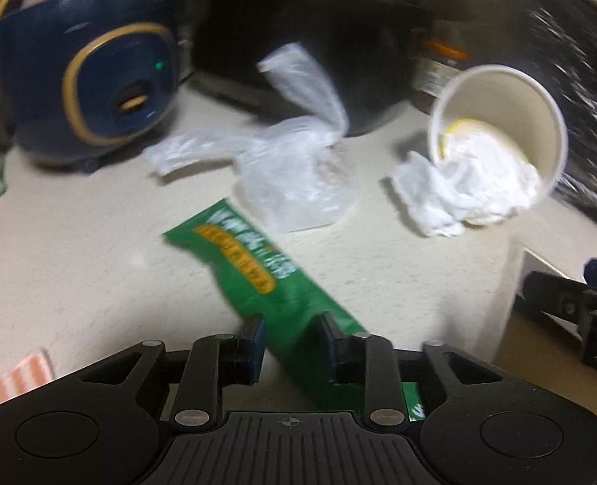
I want to know how far the green snack wrapper near (x=253, y=268) is from point (x=537, y=371).
A) 0.216 meters B) 0.108 meters
A

Point (x=365, y=40) or point (x=537, y=371): which one is nearer the camera?
A) point (x=365, y=40) B) point (x=537, y=371)
B

depth of the green snack wrapper near (x=253, y=268)
A) 0.105 meters B) 0.194 meters
B

I need to know: is point (x=34, y=332) over 0.066 meters from the camera?
A) Yes B) No
A

